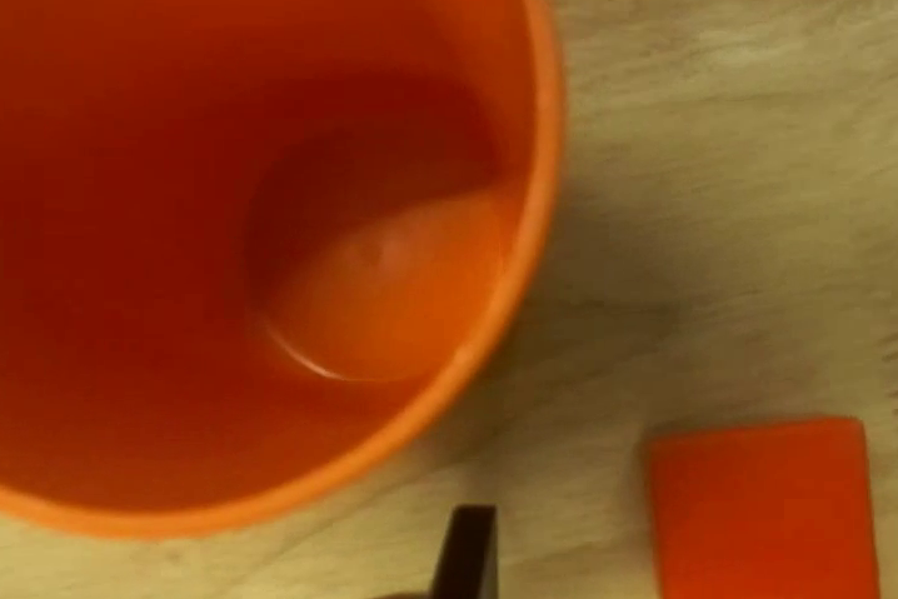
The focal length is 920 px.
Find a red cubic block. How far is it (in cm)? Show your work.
Location: (766, 533)
Opposite edges: (652, 541), (874, 520)
Size in the image = √((874 − 652)² + (541 − 520)²) = 223 px
Actual size ≈ 3.4 cm
Distance from the camera = focal length × actual size ÷ size in the image = 920 × 3.4 ÷ 223 = 14.0 cm
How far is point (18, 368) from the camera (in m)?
0.11
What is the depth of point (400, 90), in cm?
15.5
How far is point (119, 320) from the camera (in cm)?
13.0
